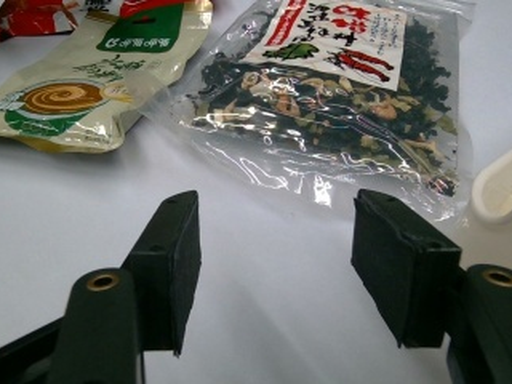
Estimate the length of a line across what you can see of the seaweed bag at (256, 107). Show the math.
Real span ≈ 18.4 cm
Edges: (146, 106), (455, 111)
Span in pixels = √((455 − 146)² + (111 − 106)²) = 309 px
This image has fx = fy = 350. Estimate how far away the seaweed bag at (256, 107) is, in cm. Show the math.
Distance from the camera = focal length × real span ÷ span in pixels = 350 × 18.4 ÷ 309 = 20.8 cm
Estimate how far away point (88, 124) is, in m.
0.202
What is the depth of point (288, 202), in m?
0.177
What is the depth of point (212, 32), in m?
0.308
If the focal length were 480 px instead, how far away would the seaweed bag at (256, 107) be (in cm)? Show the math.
Distance from the camera = focal length × real span ÷ span in pixels = 480 × 18.4 ÷ 309 = 28.6 cm
